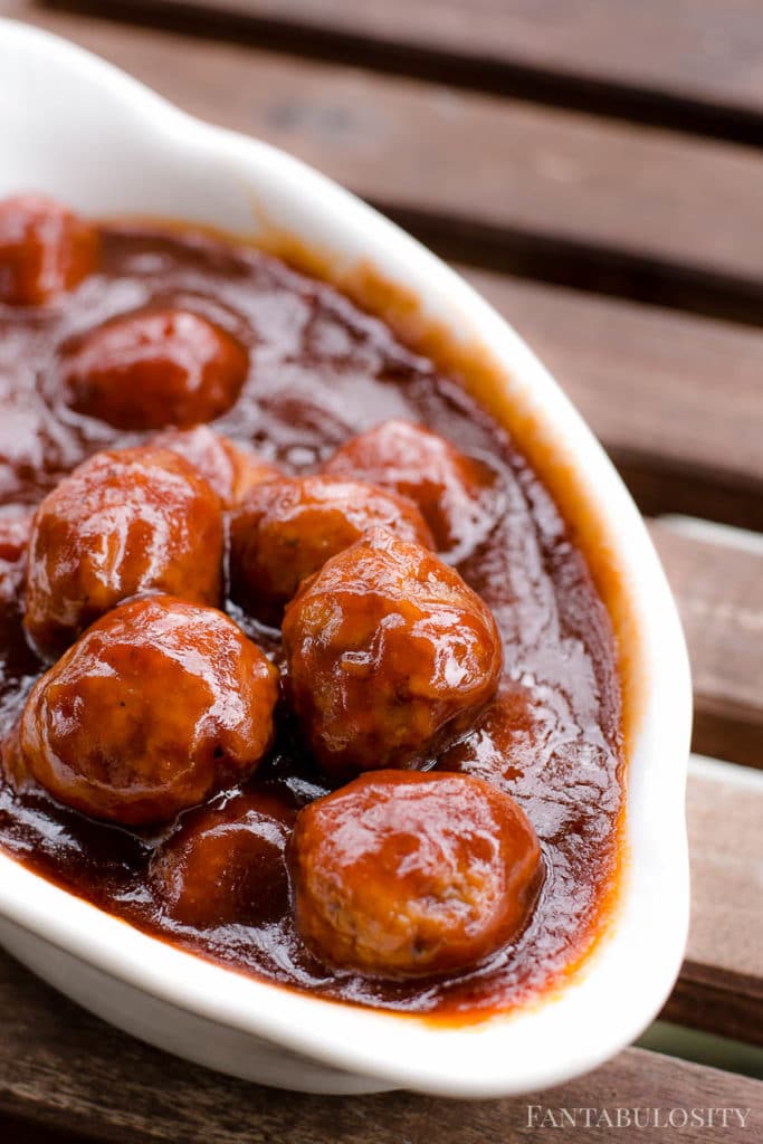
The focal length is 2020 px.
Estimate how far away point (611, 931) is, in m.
0.24
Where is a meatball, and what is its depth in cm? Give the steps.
Location: (149, 713)
Edges: (28, 768), (264, 658)
Size in the image = √((264 - 28)² + (768 - 658)²) = 260 px
True size ≈ 3.1 cm
Depth = focal length × true size / size in the image = 2020 × 3.1 / 260 = 24.1 cm
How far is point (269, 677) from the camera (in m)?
0.25
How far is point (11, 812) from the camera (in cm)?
25.3
